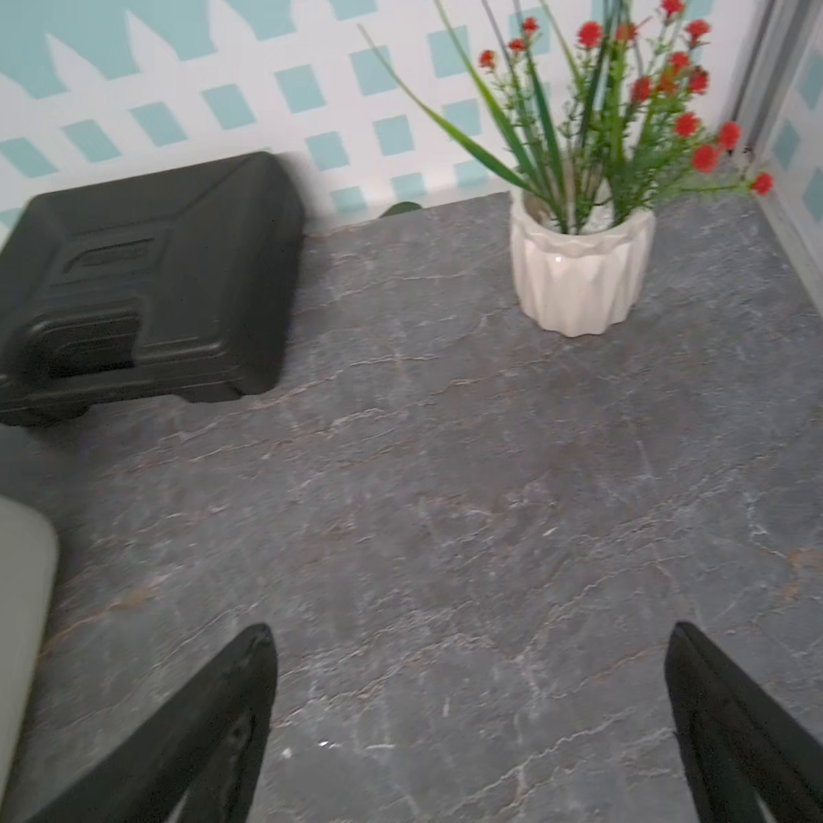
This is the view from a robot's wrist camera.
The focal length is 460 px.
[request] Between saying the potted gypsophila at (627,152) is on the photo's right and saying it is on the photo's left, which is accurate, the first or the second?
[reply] The first
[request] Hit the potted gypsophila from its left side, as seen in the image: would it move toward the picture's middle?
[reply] No
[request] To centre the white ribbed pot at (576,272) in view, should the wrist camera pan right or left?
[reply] Right
